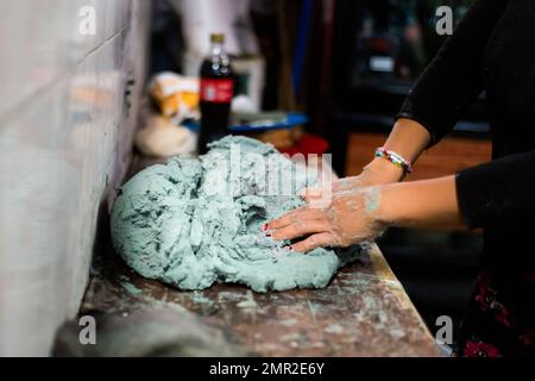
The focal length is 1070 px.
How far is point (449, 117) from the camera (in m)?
1.86
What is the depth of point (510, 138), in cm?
167.3
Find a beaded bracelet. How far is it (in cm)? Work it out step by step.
Location: (395, 160)
Endpoints: (377, 149), (411, 170)
Apparent size = √((411 − 377)² + (170 − 149)²) = 40 px
Actual size ≈ 7.0 cm
Distance = focal length × actual size / apparent size = 1070 × 7.0 / 40 = 187.2 cm
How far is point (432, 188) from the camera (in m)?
1.50
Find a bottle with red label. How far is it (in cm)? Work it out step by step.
Location: (215, 93)
Endpoints: (205, 152), (220, 35)
Apparent size = √((220 − 205)² + (152 − 35)²) = 118 px
Actual size ≈ 26.8 cm
Distance = focal length × actual size / apparent size = 1070 × 26.8 / 118 = 243.0 cm
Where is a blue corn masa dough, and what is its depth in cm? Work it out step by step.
Location: (219, 222)
Endpoints: (114, 210), (359, 248)
Apparent size = √((359 − 114)² + (248 − 210)²) = 248 px
Actual size ≈ 38.3 cm
Distance = focal length × actual size / apparent size = 1070 × 38.3 / 248 = 165.2 cm
